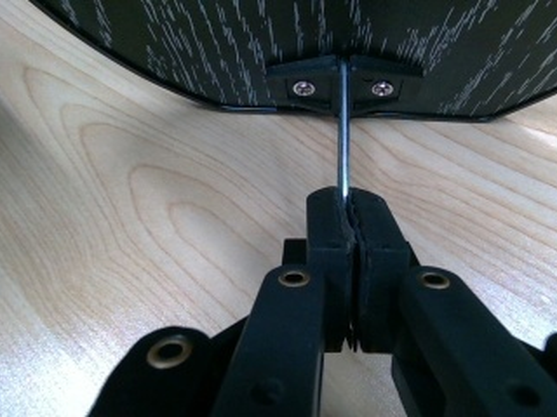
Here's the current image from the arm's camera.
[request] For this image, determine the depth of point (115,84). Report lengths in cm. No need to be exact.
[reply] 16 cm
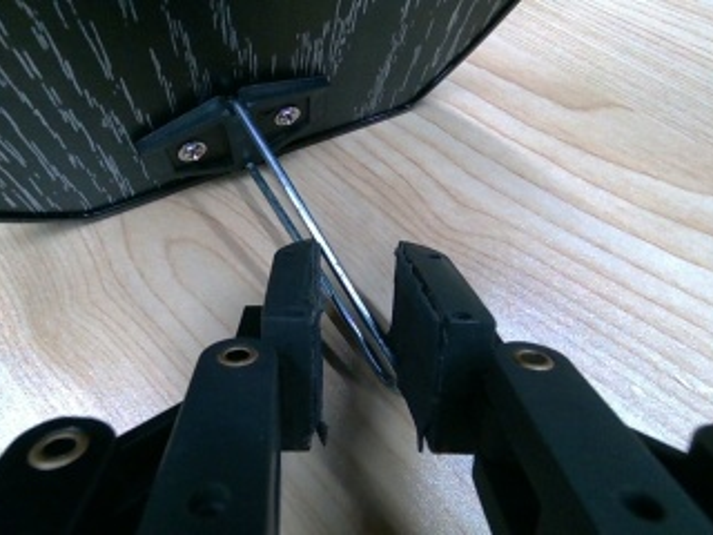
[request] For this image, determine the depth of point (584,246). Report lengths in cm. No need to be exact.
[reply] 13 cm
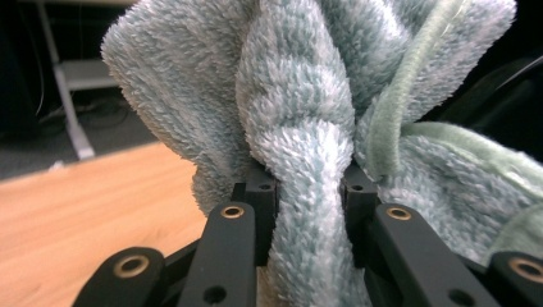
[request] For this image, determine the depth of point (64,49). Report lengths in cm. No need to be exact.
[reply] 141 cm
